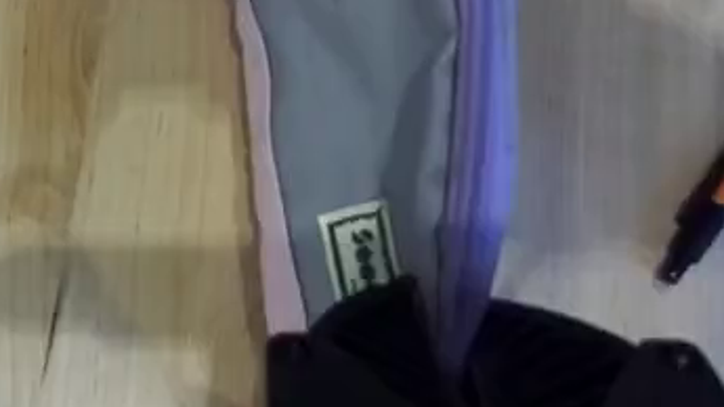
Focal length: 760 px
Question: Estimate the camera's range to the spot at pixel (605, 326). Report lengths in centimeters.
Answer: About 28.4 cm

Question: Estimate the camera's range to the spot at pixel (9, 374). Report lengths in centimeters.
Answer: About 23.4 cm

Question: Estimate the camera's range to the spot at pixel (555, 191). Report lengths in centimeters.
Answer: About 29.4 cm

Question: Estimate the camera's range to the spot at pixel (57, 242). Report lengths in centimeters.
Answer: About 24.9 cm

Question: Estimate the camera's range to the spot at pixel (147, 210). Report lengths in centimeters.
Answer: About 25.8 cm

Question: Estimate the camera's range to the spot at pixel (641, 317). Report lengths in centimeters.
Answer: About 28.8 cm

